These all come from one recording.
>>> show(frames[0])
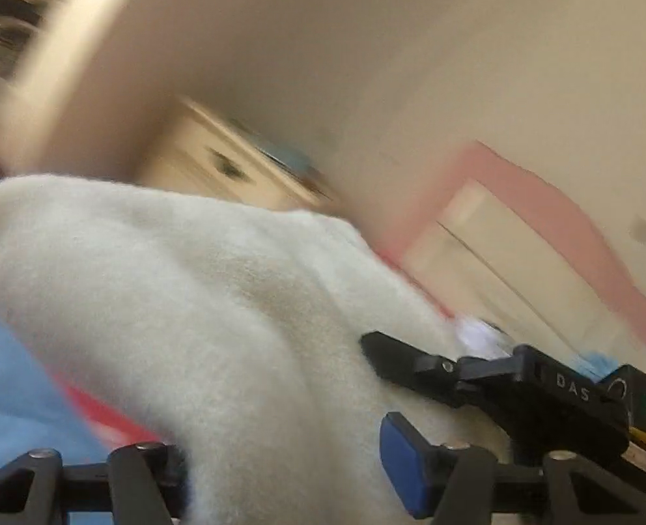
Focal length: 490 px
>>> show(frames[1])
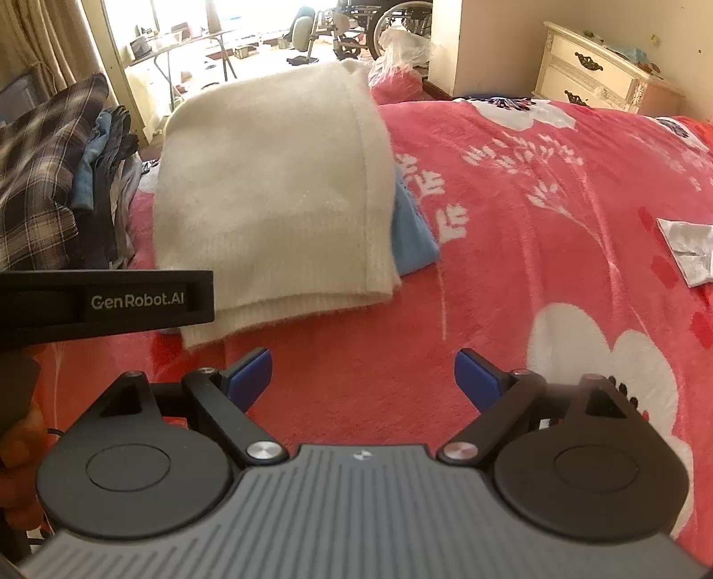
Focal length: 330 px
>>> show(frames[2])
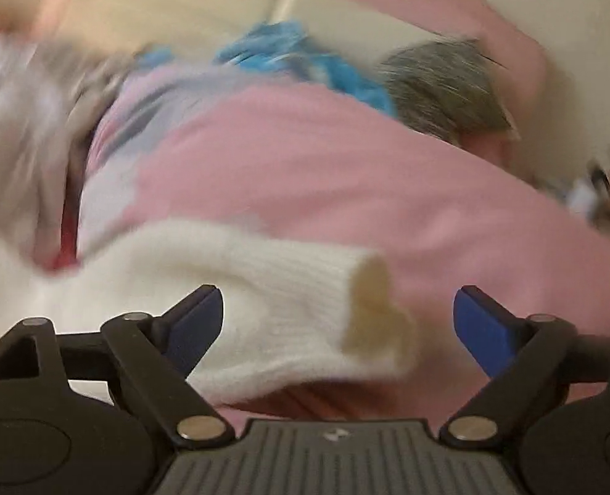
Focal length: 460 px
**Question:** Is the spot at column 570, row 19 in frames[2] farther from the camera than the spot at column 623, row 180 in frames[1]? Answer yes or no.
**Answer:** yes

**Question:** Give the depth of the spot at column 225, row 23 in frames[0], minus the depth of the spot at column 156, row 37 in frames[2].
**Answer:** 1.4 ft

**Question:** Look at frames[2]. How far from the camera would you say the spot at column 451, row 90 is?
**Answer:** approx. 3.2 ft

